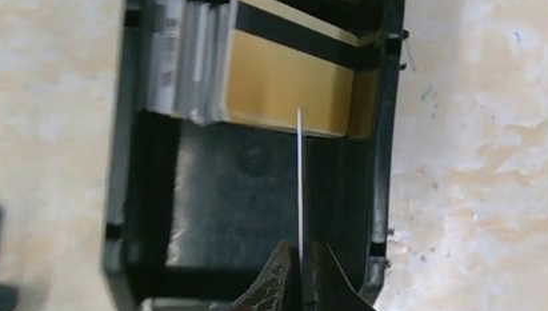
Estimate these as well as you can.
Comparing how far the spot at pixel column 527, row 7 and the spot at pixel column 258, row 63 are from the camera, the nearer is the spot at pixel column 258, row 63.
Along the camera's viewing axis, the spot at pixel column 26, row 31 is 0.322 m out.
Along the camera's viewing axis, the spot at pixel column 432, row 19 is 0.330 m out.
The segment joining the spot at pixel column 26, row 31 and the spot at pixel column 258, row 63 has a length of 0.142 m.
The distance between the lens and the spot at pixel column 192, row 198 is 0.325 m.
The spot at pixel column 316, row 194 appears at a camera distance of 0.327 m.
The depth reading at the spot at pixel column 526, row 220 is 0.332 m.
